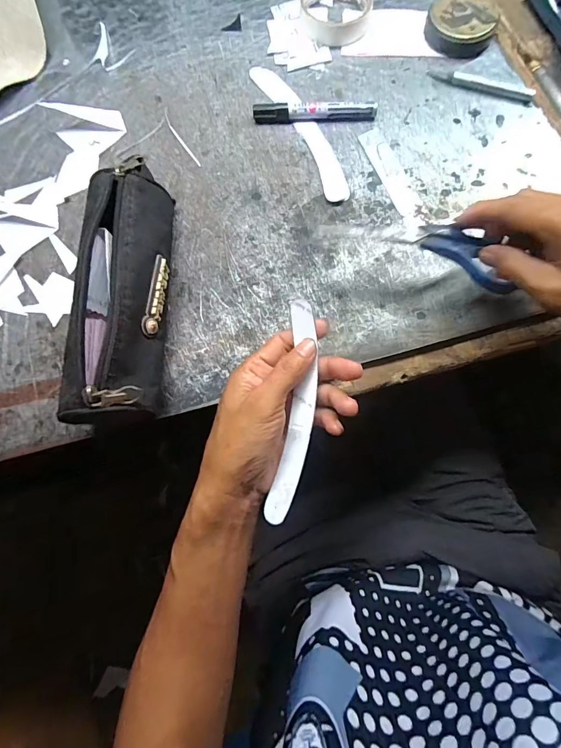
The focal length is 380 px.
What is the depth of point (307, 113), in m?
0.402
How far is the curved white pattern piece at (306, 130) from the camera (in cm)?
41.4
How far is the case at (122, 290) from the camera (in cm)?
32.5
